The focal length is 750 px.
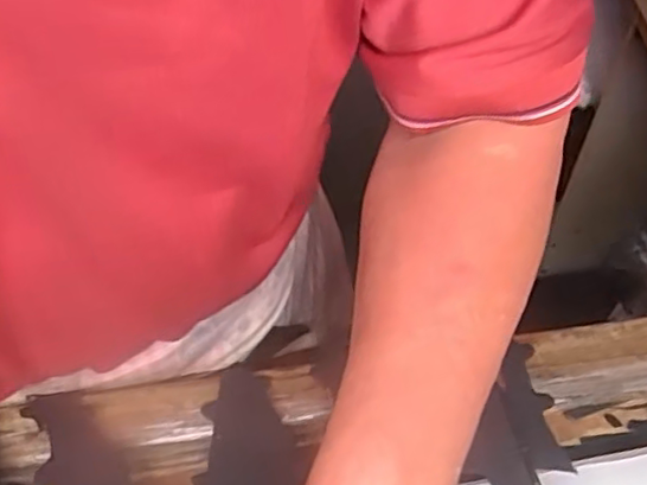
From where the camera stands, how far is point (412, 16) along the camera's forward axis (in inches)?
11.25

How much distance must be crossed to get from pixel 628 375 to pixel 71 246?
274 mm

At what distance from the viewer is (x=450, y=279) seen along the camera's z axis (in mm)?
293

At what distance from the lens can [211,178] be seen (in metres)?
0.292

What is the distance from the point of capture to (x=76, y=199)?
27.1cm

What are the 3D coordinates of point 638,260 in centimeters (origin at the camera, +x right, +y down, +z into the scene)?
(57.4, 3.2, 130.8)

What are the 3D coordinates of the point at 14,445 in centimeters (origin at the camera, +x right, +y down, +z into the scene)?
(-14.2, 9.6, 36.2)

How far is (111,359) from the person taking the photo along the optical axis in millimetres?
357

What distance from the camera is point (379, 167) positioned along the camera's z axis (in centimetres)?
34.9

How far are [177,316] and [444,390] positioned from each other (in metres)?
0.132

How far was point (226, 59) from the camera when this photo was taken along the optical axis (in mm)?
251

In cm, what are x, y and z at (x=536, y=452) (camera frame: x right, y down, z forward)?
(9.7, 9.6, 32.5)

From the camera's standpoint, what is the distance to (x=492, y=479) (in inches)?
12.61

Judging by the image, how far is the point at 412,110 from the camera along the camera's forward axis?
31.2 cm
